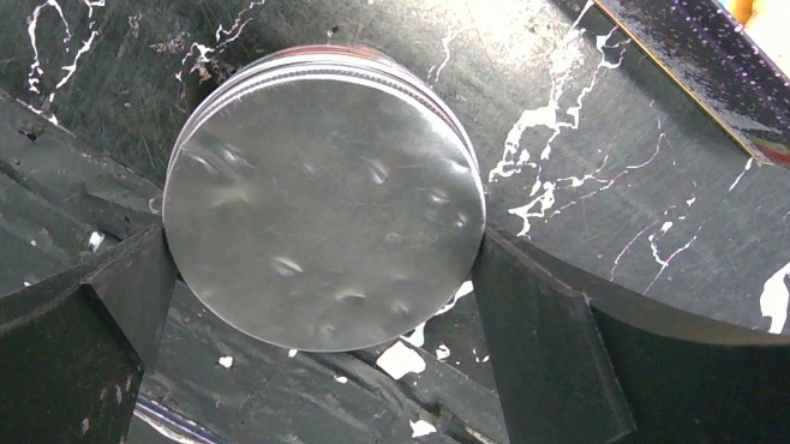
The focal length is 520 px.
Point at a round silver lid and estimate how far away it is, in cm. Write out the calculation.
Pixel: (324, 202)
Opposite edges: (215, 312), (433, 93)
Span in the image = √((433 − 215)² + (312 − 93)²) = 309 px
True span ≈ 8.2 cm
Distance from the camera = focal length × true span / span in the image = 520 × 8.2 / 309 = 13.8 cm
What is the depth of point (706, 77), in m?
0.17
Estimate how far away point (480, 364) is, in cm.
22.9
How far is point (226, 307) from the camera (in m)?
0.14
